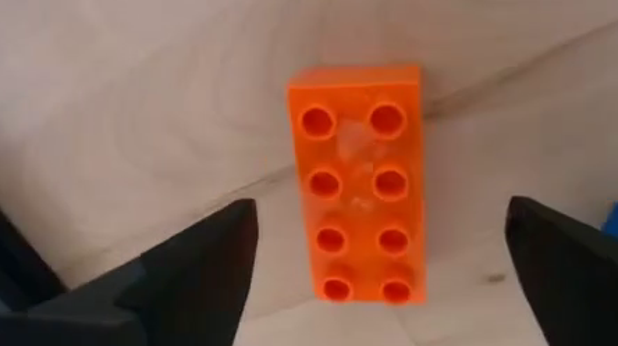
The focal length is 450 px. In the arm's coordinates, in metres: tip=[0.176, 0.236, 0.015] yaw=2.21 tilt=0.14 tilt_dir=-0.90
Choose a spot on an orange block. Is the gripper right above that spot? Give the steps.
Orange block: pixel (355, 184)
Going straight down, the gripper lands at: (386, 207)
Gap right in the picture ≈ -0.008 m
Gap up in the picture ≈ 0.006 m
Picture right, in the arm's axes = (cos(yaw), sin(yaw)) = (cos(2.21), sin(2.21)) = (-0.597, 0.803)
Picture up, in the arm's axes = (-sin(yaw), cos(yaw)) = (-0.803, -0.597)
Move = gap right × picture right + gap up × picture up = -0.008 × (-0.597, 0.803) + 0.006 × (-0.803, -0.597) = (0.000, -0.010) m
Target = tip + move = (0.176, 0.236) + (0.000, -0.010) = (0.176, 0.226) m
Length of the move = √(0.000² + (-0.010)²) = 0.010 m
Lined up (within 0.02 m)? 0.010 < 0.02, so yes
